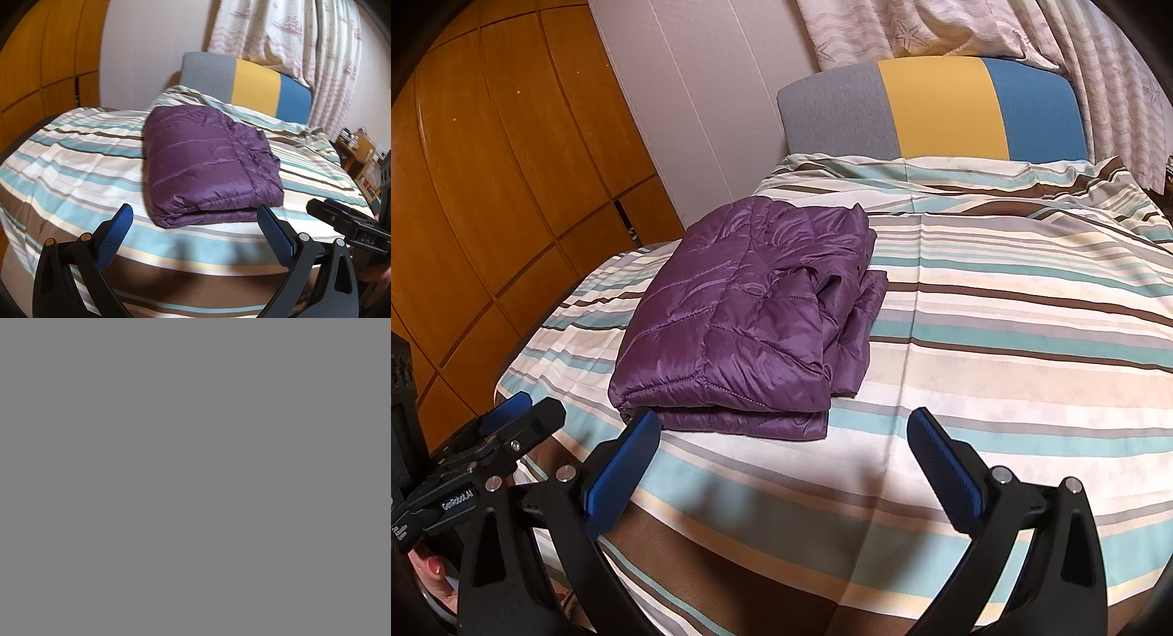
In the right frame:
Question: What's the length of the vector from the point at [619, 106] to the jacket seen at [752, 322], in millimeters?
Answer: The distance is about 1837mm.

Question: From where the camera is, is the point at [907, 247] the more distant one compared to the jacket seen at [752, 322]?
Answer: Yes

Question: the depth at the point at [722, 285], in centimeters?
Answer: 24.2cm or so.

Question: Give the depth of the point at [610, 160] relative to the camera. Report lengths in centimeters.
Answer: 123.1cm, roughly.

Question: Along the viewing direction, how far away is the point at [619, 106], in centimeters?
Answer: Somewhere near 118.7cm.

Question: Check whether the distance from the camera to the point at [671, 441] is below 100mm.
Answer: No

